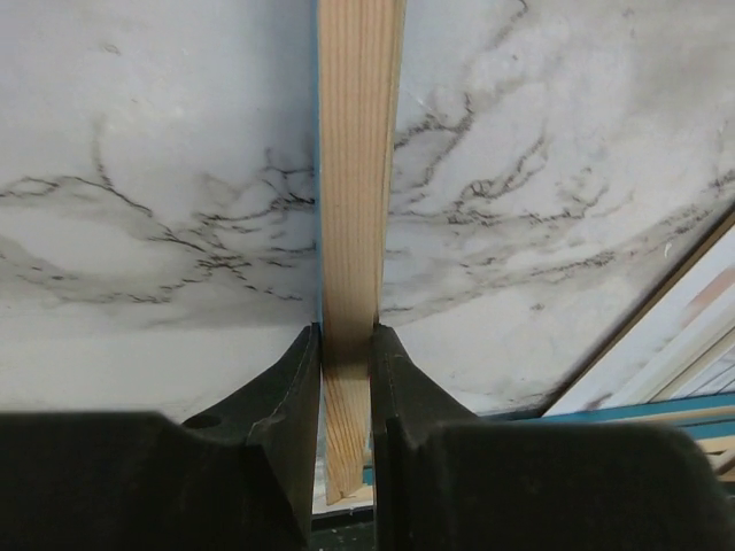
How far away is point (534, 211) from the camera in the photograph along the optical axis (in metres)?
0.143

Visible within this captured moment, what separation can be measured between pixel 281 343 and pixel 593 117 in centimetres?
12.1

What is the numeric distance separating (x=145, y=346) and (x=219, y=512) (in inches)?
4.61

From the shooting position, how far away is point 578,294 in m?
0.172

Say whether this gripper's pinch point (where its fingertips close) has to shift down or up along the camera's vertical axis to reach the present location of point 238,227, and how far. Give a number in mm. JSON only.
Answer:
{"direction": "up", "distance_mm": 34}

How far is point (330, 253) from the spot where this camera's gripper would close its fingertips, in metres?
0.041

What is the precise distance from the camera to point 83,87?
3.87 inches

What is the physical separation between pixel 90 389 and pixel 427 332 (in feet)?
0.406

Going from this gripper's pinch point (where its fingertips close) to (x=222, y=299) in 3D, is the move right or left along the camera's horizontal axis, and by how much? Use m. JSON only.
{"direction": "left", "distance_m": 0.041}

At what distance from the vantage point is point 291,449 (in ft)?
0.241

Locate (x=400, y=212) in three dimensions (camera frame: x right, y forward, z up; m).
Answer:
(0.009, 0.134, 0.020)

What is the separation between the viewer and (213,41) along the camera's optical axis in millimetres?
97

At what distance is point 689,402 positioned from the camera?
9.27 inches

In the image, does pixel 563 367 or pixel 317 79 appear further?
pixel 563 367

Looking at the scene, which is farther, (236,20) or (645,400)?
(645,400)

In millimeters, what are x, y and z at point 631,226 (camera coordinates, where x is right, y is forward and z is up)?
(90, 154, 19)

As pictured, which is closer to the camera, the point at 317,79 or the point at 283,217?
the point at 317,79

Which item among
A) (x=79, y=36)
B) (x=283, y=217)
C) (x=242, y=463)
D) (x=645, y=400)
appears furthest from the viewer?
(x=645, y=400)

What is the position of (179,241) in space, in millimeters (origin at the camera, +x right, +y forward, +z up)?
(-54, 127, 11)

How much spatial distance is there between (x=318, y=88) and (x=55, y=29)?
5.4 cm

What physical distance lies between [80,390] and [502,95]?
0.168 m

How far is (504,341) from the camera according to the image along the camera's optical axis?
18.2cm

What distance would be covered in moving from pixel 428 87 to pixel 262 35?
0.041m

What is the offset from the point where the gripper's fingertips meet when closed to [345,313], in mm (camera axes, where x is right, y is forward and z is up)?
(-1, -20, 9)

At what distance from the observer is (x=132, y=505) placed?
0.102 feet

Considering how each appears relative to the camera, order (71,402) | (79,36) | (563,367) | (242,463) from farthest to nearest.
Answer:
(563,367), (71,402), (79,36), (242,463)

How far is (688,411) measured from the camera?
23.4 centimetres
